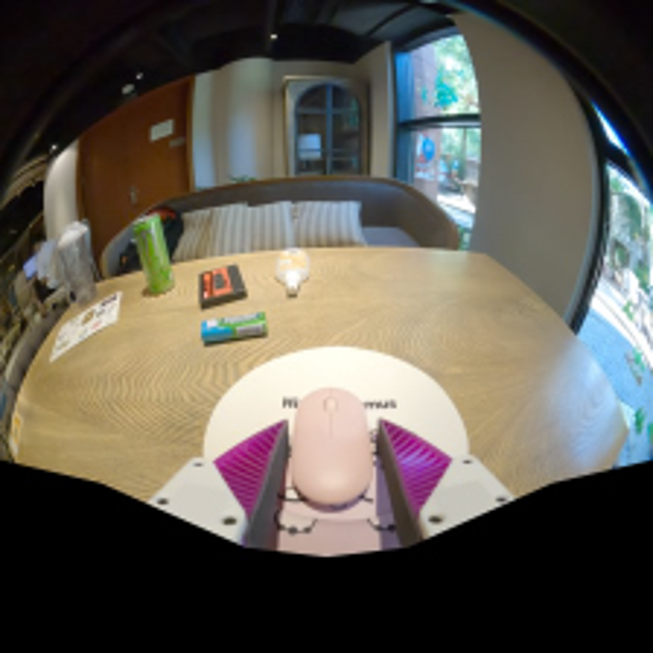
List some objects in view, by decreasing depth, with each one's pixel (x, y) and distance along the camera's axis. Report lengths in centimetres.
- glass door cabinet: [325, 118], 184.9 cm
- brown sofa: [392, 211], 129.4 cm
- striped cushion: [199, 225], 117.7 cm
- striped cushion: [319, 223], 113.5 cm
- striped cushion: [263, 225], 112.3 cm
- black red cassette tape: [223, 284], 39.5 cm
- green can: [150, 237], 34.9 cm
- green blue battery pack: [214, 330], 28.7 cm
- round white mouse pad: [397, 392], 23.2 cm

